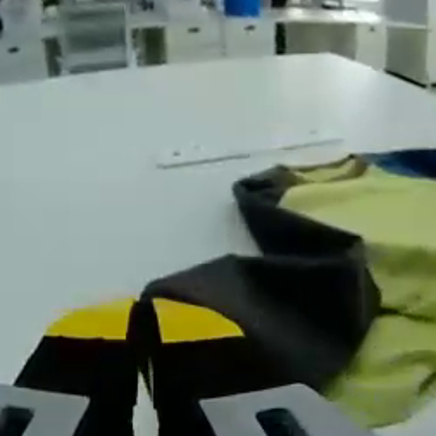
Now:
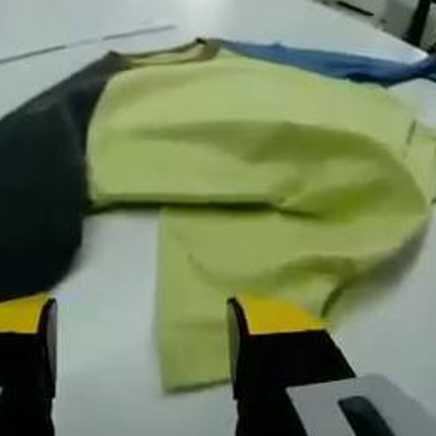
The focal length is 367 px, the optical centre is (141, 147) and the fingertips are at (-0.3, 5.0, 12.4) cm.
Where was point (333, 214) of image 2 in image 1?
out of view
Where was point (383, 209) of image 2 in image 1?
out of view
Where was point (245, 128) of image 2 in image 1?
[387, 247]
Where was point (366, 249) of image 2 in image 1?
out of view
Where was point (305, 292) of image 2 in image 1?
[409, 375]
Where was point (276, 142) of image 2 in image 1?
[410, 261]
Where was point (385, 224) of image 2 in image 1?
out of view
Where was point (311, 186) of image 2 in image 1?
[429, 297]
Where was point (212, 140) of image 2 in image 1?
[360, 254]
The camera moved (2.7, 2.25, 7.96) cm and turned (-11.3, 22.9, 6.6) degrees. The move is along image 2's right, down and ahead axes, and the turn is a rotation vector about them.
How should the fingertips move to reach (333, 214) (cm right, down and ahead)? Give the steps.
Same point in image 1: out of view, so can't triangulate
Depth ~ 20.0 cm
Right of the camera ~ 11.8 cm
Down from the camera ~ 4.1 cm
From the fingertips = (right, down, depth) - fingertips = (11.8, 4.1, 20.0) - (-0.3, 5.0, 12.4) = (12.1, -0.9, 7.6) cm
Between the fingers? no
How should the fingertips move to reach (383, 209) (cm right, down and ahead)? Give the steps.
Same point in image 1: out of view, so can't triangulate
Depth ~ 19.1 cm
Right of the camera ~ 15.2 cm
Down from the camera ~ 3.9 cm
From the fingertips = (right, down, depth) - fingertips = (15.2, 3.9, 19.1) - (-0.3, 5.0, 12.4) = (15.5, -1.1, 6.7) cm
Between the fingers? no
